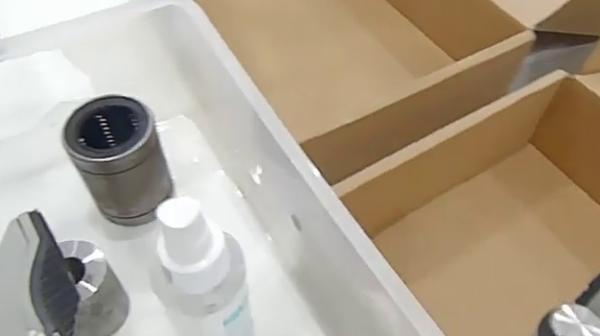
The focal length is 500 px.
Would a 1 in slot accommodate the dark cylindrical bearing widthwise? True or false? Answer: false
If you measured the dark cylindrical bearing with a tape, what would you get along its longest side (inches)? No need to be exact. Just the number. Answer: 3
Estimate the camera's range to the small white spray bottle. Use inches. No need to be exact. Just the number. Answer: 8
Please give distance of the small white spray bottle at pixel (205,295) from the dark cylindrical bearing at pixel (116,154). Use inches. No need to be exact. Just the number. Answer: 4
